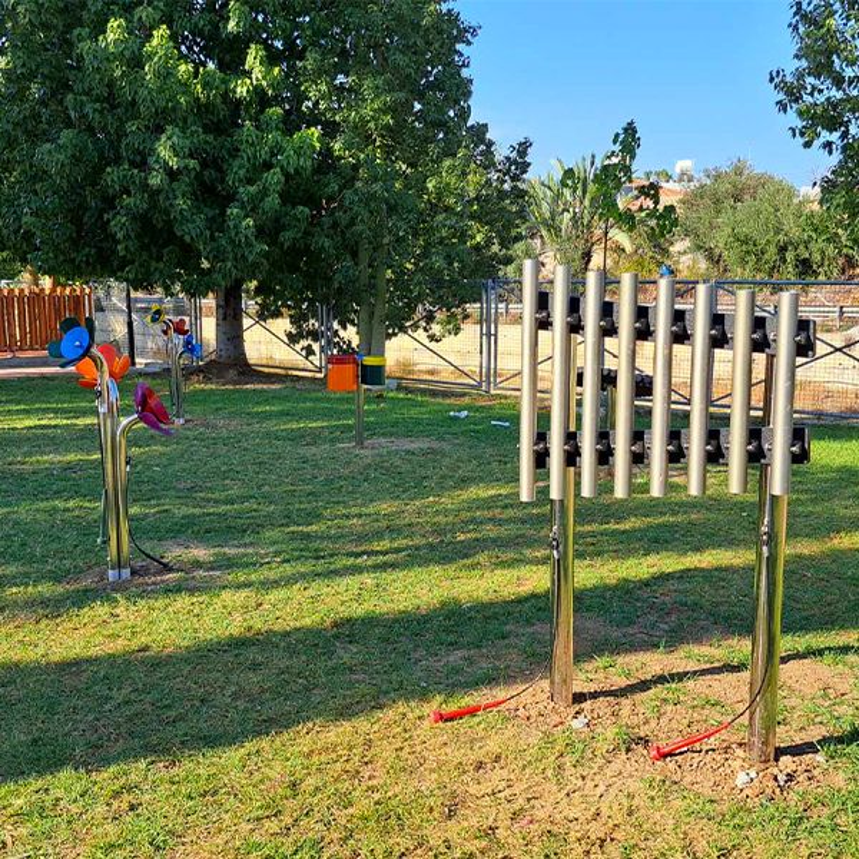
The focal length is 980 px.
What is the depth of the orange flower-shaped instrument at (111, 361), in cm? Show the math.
Edges: (74, 367), (130, 367)
Physical size ~ 32.3 cm
Size in pixels = 130 - 74 = 56 px
Depth = focal length * physical size / size in pixels = 980 * 32.3 / 56 = 565.2 cm
